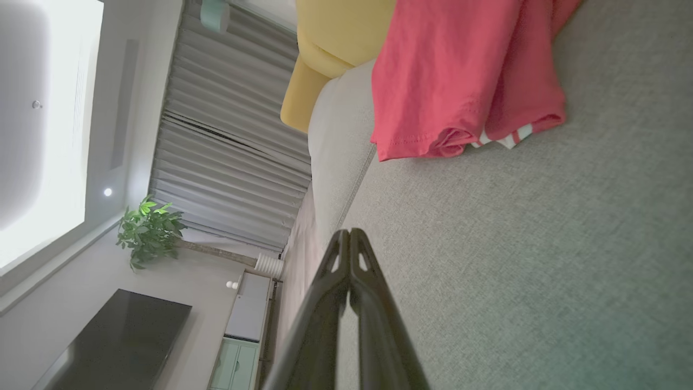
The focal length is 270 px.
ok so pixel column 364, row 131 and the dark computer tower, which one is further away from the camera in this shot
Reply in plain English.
I can't spot any dark computer tower.

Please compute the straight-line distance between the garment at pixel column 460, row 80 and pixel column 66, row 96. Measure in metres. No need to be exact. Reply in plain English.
They're about 3.5 metres apart.

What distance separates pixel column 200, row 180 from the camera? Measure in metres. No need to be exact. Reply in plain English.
The depth is 3.7 metres.

